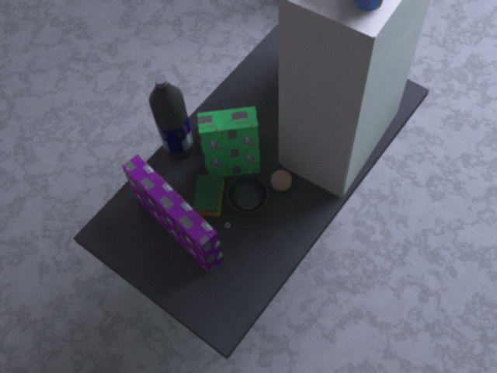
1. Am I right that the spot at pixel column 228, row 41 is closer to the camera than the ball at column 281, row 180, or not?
No
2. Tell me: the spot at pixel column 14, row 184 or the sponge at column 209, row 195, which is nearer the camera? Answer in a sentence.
Of the spot at pixel column 14, row 184 and the sponge at column 209, row 195, the lower depth value goes to the sponge at column 209, row 195.
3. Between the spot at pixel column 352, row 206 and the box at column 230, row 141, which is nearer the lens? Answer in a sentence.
The box at column 230, row 141 and the spot at pixel column 352, row 206 differ in depth, and the closer of them is the box at column 230, row 141.
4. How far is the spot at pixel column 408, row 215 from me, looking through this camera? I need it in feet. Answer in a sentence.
The spot at pixel column 408, row 215 is at a depth of 7.6 ft.
